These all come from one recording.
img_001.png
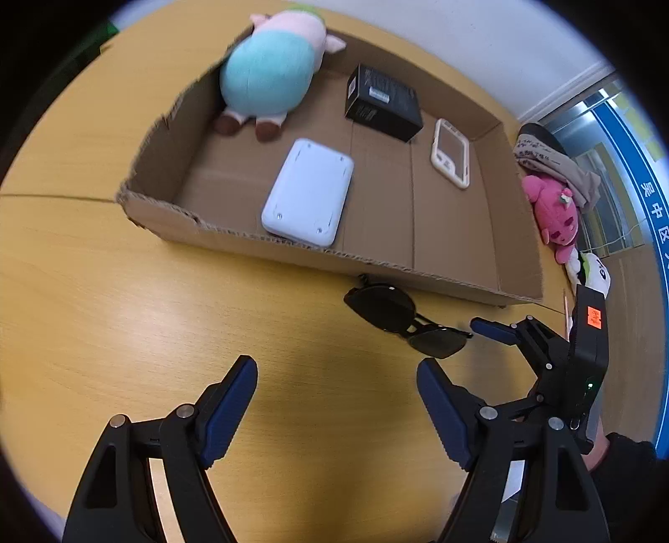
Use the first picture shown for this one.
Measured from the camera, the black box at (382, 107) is twenty-five centimetres away.
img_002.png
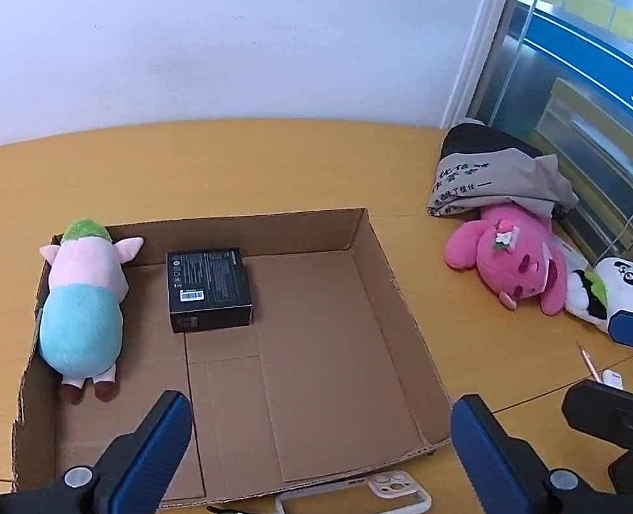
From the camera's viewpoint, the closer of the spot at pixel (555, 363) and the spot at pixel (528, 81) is the spot at pixel (555, 363).
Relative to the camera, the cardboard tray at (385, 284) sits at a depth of forty-nine centimetres.
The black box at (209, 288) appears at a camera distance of forty-five centimetres.
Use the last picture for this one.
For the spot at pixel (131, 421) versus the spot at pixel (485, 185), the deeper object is the spot at pixel (485, 185).
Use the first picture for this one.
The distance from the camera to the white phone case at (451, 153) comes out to thirty-four centimetres.
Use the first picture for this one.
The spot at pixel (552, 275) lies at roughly forty-two centimetres from the camera.
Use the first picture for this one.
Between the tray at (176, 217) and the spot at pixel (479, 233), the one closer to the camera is the tray at (176, 217).
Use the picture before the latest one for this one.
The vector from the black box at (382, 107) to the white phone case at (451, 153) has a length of sixteen centimetres.
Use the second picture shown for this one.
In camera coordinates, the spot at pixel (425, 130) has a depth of one hundred two centimetres.
